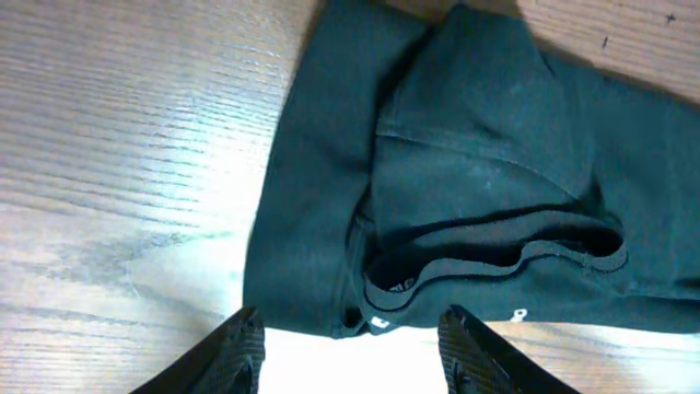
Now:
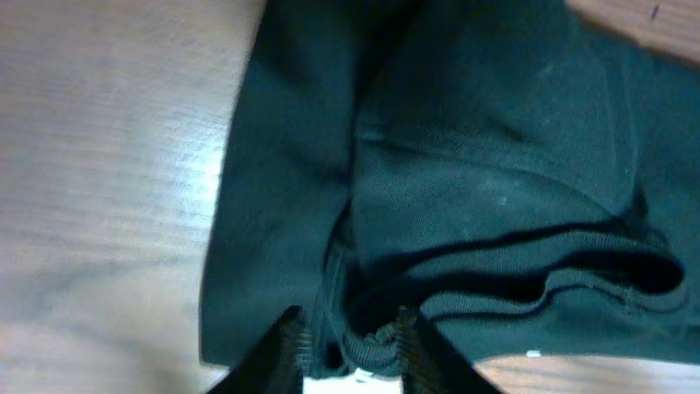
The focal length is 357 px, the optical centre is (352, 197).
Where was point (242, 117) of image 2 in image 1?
[287, 120]
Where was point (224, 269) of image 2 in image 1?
[266, 242]
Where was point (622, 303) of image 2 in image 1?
[581, 267]
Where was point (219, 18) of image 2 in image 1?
[273, 44]
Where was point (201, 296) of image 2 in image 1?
[246, 264]
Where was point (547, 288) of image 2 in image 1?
[523, 256]
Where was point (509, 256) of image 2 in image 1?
[493, 230]
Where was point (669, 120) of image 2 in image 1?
[618, 125]
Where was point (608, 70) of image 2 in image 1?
[570, 86]
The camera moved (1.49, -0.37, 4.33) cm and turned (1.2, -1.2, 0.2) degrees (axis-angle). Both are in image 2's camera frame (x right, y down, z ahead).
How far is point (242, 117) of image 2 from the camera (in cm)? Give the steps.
In image 1: (287, 120)
Lens distortion: small
With the camera's turn undone = (287, 120) rotated by (-1.2, 1.2, -0.2) degrees = (295, 128)
Disparity in x = 295 − 242 = 53 px
Pixels from centre = 295 − 352 = -57 px
Depth = (focal length × move right − pixels from centre × move ahead) ÷ disparity = (357 × 1.49 − (-57) × 4.33) ÷ 53 = (531.93 − (-246.81)) ÷ 53 = 778.74 ÷ 53 = 14.7 cm
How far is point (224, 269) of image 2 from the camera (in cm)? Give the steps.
In image 1: (266, 242)
Lens distortion: small
With the camera's turn undone = (266, 242) rotated by (-1.2, 1.2, -0.2) degrees = (274, 250)
Disparity in x = 274 − 224 = 50 px
Pixels from centre = 274 − 352 = -78 px
Depth = (focal length × move right − pixels from centre × move ahead) ÷ disparity = (357 × 1.49 − (-78) × 4.33) ÷ 50 = (531.93 − (-337.74)) ÷ 50 = 869.67 ÷ 50 = 17.4 cm
